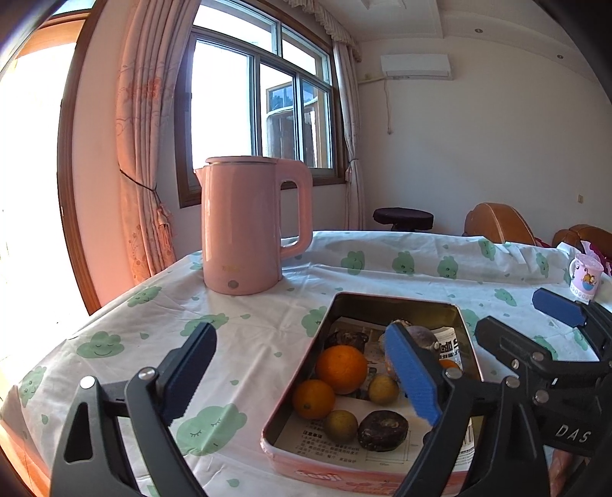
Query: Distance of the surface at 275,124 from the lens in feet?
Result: around 5.0 feet
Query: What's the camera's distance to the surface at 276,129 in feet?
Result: around 5.0 feet
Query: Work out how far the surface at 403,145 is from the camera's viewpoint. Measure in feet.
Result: around 6.9 feet
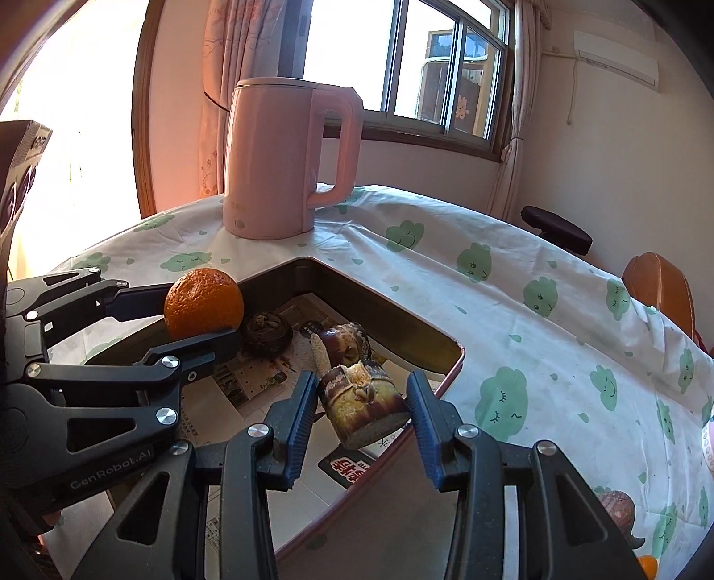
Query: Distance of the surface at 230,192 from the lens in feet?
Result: around 1.0 feet
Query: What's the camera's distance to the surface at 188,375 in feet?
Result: around 0.3 feet
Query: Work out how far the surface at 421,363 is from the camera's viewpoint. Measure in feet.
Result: around 0.6 feet
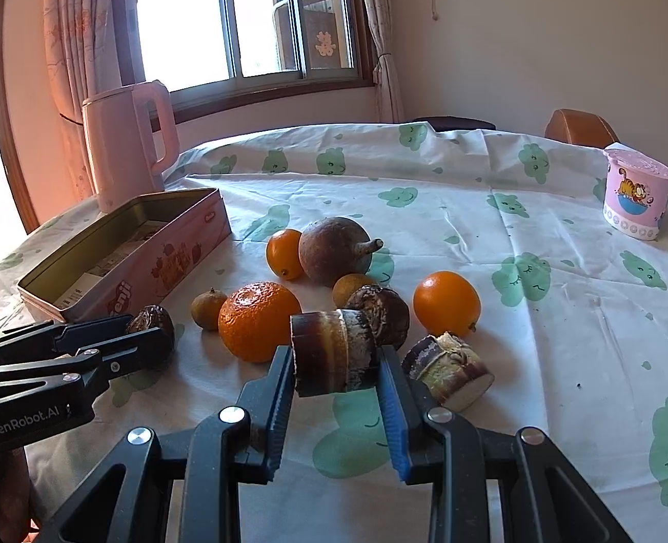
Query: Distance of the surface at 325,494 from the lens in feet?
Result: around 0.3 feet
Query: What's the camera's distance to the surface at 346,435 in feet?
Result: around 0.4 feet
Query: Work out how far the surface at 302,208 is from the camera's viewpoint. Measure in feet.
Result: around 1.1 feet
